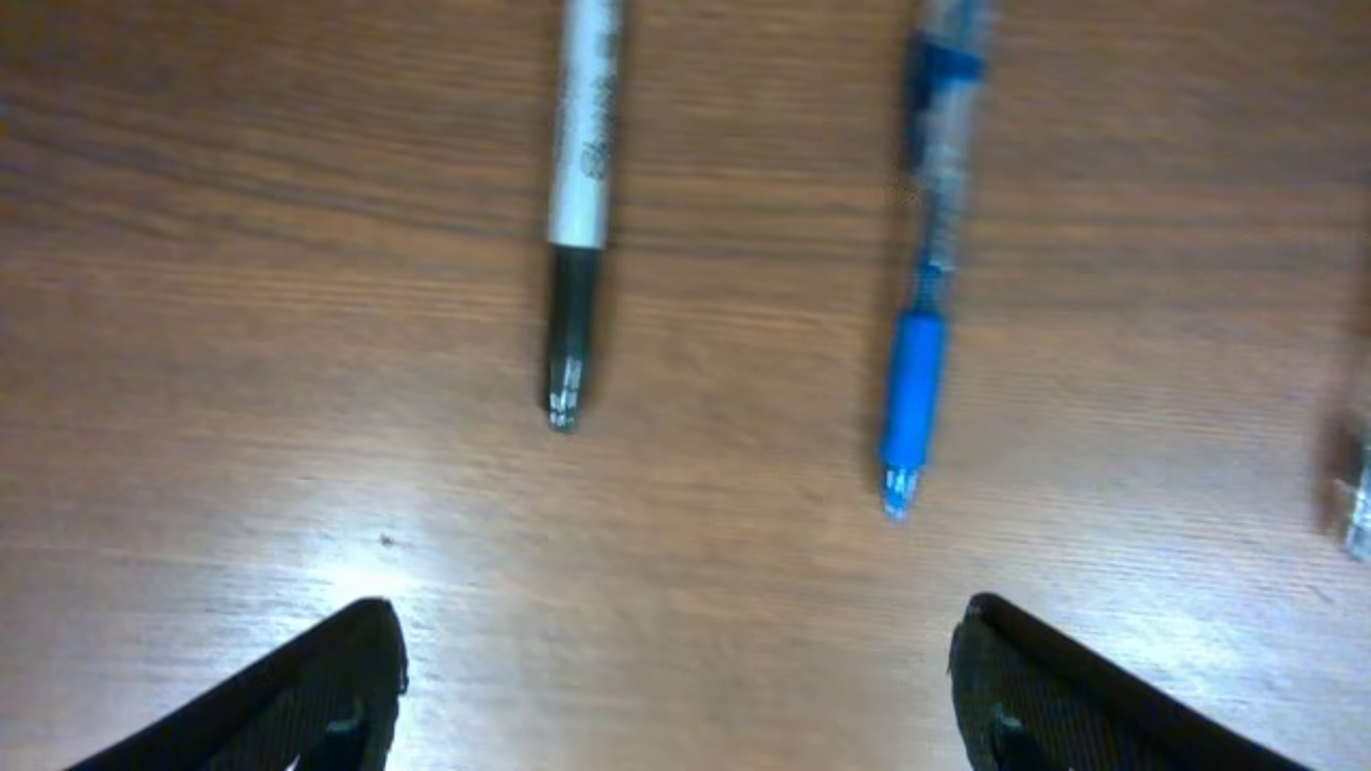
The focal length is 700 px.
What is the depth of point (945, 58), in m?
0.164
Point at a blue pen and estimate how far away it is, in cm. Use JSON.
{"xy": [950, 43], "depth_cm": 16.4}
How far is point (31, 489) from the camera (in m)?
0.218
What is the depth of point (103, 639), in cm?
22.9
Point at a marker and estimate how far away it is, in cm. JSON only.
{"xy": [583, 150], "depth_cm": 17.2}
